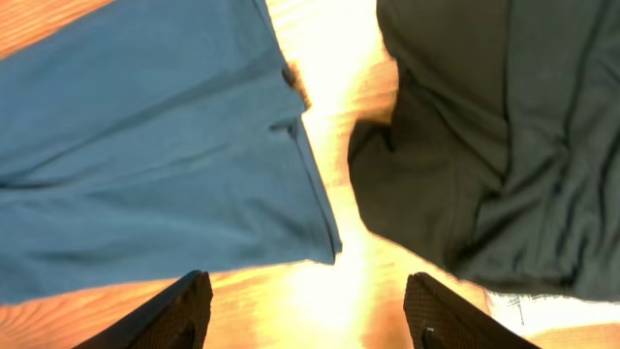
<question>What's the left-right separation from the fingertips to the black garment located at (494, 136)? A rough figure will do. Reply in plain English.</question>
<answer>The left-right offset of the black garment located at (494, 136) with respect to the end effector is 15 cm to the right.</answer>
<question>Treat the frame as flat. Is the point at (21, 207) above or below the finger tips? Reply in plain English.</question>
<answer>The point at (21, 207) appears above the finger tips in the frame.</answer>
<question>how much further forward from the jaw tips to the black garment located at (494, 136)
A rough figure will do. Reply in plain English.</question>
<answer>The along-axis distance from the fingertips to the black garment located at (494, 136) works out to 18 cm.</answer>
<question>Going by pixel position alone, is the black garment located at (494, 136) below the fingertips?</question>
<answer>No.</answer>
